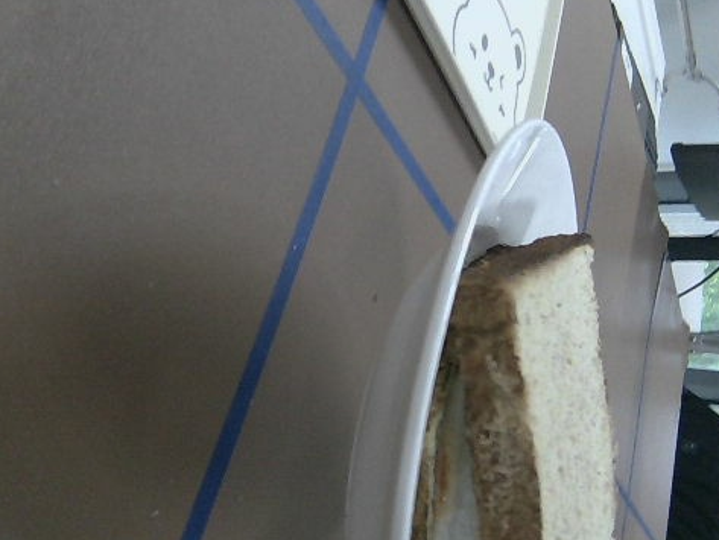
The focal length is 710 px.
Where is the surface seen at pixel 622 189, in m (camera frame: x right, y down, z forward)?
(0.295, -0.091, 0.808)

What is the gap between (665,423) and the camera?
3.779ft

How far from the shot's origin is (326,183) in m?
0.302

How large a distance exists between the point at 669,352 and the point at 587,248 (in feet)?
3.367

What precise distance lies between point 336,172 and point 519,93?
0.786 feet

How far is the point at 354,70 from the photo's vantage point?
319mm

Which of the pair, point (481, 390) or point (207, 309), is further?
point (207, 309)

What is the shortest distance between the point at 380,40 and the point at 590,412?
20.2cm

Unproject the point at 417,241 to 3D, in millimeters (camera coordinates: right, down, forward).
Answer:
(31, -15, 379)

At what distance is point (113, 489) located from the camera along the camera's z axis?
21.1cm

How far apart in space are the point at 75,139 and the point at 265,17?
0.100m

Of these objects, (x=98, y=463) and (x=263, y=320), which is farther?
(x=263, y=320)

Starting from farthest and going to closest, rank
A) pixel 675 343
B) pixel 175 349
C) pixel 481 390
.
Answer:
pixel 675 343, pixel 175 349, pixel 481 390

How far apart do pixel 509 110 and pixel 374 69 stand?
180 mm

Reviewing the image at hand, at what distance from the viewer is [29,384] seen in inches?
7.31

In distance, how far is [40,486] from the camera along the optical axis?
19.0 centimetres

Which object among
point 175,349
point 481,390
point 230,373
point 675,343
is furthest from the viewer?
point 675,343

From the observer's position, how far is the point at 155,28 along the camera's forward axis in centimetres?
21.7

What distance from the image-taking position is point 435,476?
17.9 centimetres

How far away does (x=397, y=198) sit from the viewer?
1.172ft

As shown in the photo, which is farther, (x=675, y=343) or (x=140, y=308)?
(x=675, y=343)

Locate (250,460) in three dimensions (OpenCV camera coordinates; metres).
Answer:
(-0.041, 0.072, 0.266)

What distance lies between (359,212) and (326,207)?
0.090 feet
